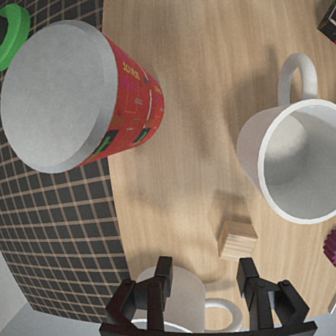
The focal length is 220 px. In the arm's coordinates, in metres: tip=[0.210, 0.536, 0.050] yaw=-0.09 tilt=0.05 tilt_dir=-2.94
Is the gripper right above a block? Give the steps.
Block: at (236, 240)
Where the gripper would land: (205, 226)
Error right in the image ~ 0.026 m
Error up in the image ~ 0.001 m
Image right, in the arm's axes = (cos(yaw), sin(yaw)) = (cos(-0.09), sin(-0.09)) = (0.996, -0.090)
Image up, in the arm's axes = (-sin(yaw), cos(yaw)) = (0.090, 0.996)
Move = error right * image right + error up * image up = 0.026 * (0.996, -0.090) + 0.001 * (0.090, 0.996) = (0.026, -0.001) m
Goal = tip + move = (0.210, 0.536) + (0.026, -0.001) = (0.236, 0.535) m
Distance to move = sqrt(0.026**2 + (-0.001)**2) = 0.026 m
Lined up (within 0.02 m)? 0.026 >= 0.02, so no
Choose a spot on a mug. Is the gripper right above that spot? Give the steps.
Mug: at (187, 305)
Where the gripper would land: (205, 226)
Error right in the image ~ -0.013 m
Error up in the image ~ -0.057 m
Image right, in the arm's axes = (cos(yaw), sin(yaw)) = (cos(-0.09), sin(-0.09)) = (0.996, -0.090)
Image up, in the arm's axes = (-sin(yaw), cos(yaw)) = (0.090, 0.996)
Move = error right * image right + error up * image up = -0.013 * (0.996, -0.090) + (-0.057) * (0.090, 0.996) = (-0.018, -0.056) m
Goal = tip + move = (0.210, 0.536) + (-0.018, -0.056) = (0.192, 0.480) m
Distance to move = sqrt((-0.018)**2 + (-0.056)**2) = 0.059 m
Lined up (within 0.02 m)? 0.059 >= 0.02, so no
